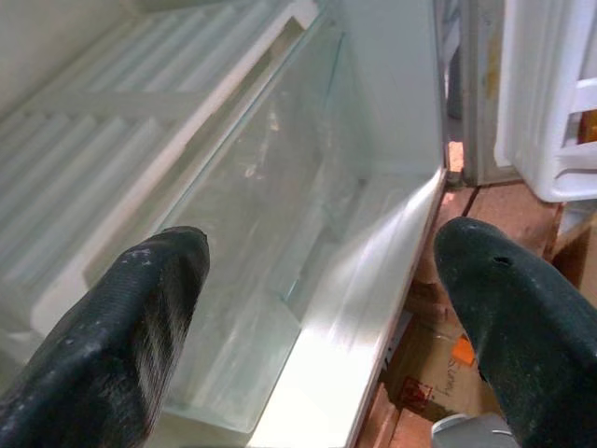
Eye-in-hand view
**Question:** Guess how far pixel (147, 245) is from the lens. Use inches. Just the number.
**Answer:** 3.0

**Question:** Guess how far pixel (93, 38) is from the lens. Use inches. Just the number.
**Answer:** 16.6

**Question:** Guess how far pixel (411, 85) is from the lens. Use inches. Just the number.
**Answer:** 15.2

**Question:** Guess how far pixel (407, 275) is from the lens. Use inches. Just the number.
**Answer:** 15.5

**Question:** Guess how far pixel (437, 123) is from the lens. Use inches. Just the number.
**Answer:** 16.3

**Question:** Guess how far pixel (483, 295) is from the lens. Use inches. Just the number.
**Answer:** 3.1

